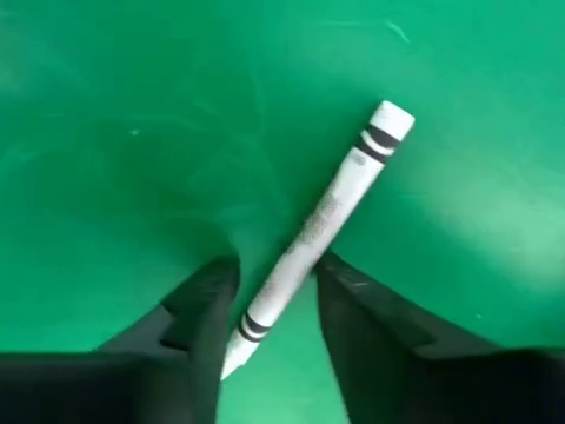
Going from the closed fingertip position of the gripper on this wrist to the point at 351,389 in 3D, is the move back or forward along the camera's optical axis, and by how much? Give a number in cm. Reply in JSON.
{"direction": "back", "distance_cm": 2.6}

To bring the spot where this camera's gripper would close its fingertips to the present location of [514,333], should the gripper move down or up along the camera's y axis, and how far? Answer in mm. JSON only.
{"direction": "down", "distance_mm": 22}

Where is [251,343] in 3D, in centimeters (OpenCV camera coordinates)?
(-0.9, 3.8, 11.0)

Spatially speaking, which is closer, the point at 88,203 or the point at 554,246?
the point at 88,203

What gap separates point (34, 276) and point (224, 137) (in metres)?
0.058

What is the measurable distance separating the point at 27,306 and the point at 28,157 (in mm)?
40

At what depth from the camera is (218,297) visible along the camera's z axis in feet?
0.258

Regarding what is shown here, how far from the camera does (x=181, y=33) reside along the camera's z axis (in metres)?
0.075

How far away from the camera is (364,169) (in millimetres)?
92

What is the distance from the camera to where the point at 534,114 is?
10.0 centimetres

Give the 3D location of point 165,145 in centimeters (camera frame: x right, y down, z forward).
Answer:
(-2.6, -1.5, 8.3)

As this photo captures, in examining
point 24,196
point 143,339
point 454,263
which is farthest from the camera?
point 454,263

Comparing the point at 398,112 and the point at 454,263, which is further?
the point at 454,263

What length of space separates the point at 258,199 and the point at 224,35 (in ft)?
0.122

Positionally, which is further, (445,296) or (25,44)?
(445,296)

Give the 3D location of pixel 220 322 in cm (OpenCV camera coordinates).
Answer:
(-1.4, 2.4, 8.2)

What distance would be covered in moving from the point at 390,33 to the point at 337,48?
0.46 inches

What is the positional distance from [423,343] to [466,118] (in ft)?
0.191

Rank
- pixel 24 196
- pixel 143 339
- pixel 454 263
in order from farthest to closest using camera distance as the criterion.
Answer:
pixel 454 263 → pixel 24 196 → pixel 143 339

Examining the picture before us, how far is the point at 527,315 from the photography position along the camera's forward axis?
130mm

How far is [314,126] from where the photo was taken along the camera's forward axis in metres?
0.089

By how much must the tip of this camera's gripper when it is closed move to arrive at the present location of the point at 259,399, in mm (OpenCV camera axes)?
(-7, 43, 13)

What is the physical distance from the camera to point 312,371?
0.400 ft

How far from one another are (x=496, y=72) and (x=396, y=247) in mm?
48

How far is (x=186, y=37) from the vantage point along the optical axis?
0.075 m

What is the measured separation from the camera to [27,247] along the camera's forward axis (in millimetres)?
85

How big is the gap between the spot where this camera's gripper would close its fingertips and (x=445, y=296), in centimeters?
5.0
